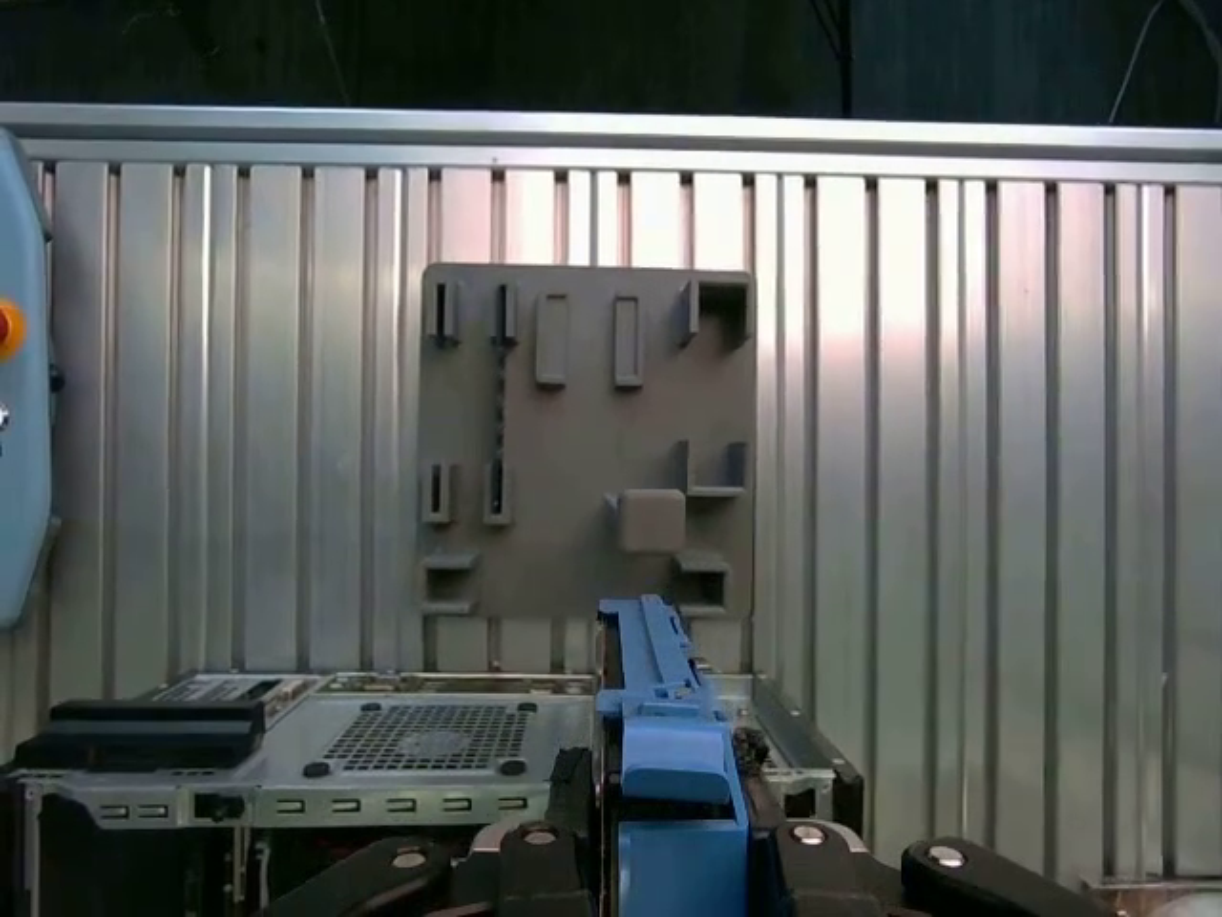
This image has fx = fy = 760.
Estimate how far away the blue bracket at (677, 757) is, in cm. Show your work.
True size ~ 1.9 cm
Edge pixels: (620, 764), (732, 751)
Apparent size = sqrt((732 - 620)**2 + (764 - 751)**2) = 113 px
Depth = focal length * true size / apparent size = 760 * 1.9 / 113 = 12.8 cm
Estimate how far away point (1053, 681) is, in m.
0.483
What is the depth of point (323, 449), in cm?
46.6
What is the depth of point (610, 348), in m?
0.462
